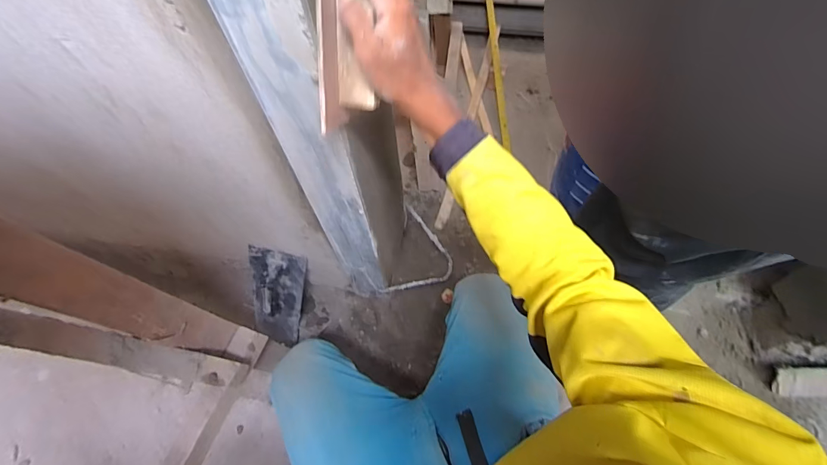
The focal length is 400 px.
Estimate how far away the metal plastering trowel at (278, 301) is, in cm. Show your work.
Edge pixels: (285, 252), (274, 340)
Physical size ≈ 18.7 cm
Size in pixels = √((285 − 274)² + (340 − 252)²) = 89 px
Depth = focal length × physical size ÷ size in pixels = 400 × 18.7 ÷ 89 = 84.0 cm
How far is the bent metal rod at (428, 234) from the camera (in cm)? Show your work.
Edge pixels: (408, 203), (408, 289)
Physical size ≈ 18.4 cm
Size in pixels = 289 − 203 = 86 px
Depth = focal length × physical size ÷ size in pixels = 400 × 18.4 ÷ 86 = 85.6 cm
